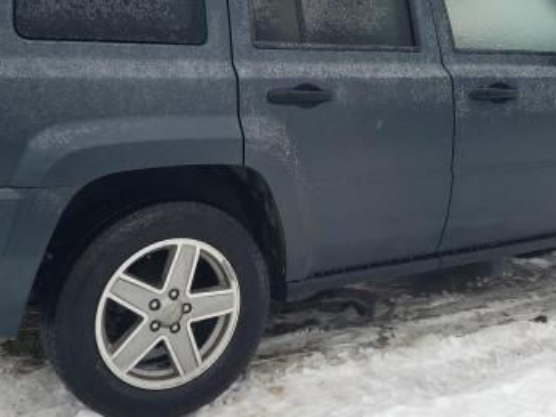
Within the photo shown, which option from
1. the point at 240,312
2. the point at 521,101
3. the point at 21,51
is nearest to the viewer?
the point at 21,51

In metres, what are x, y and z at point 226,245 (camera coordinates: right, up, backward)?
(-0.19, -0.13, -2.86)

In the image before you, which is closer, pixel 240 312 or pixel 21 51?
pixel 21 51

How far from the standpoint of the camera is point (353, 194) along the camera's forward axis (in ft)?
10.2

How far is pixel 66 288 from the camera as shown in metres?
2.63

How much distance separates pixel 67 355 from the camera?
266cm

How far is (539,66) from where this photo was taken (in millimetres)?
3589

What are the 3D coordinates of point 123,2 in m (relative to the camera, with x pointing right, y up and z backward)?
(-0.53, 0.70, -2.63)

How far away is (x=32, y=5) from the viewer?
8.14 ft

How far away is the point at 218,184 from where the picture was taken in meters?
2.94

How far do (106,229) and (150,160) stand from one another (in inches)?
11.0

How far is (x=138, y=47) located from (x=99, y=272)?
0.77 meters

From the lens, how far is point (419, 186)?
3.25 meters

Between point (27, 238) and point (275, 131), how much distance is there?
37.0 inches

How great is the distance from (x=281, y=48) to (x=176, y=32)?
413mm

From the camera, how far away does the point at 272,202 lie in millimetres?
2997

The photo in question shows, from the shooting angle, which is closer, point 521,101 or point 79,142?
point 79,142

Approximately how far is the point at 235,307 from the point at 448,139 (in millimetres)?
1141

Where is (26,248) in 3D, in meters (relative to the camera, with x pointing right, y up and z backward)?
(-0.81, -0.13, -2.52)

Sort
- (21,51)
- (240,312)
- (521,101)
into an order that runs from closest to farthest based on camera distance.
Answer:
(21,51) → (240,312) → (521,101)

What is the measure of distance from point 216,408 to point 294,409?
0.97ft

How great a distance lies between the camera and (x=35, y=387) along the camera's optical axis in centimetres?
310
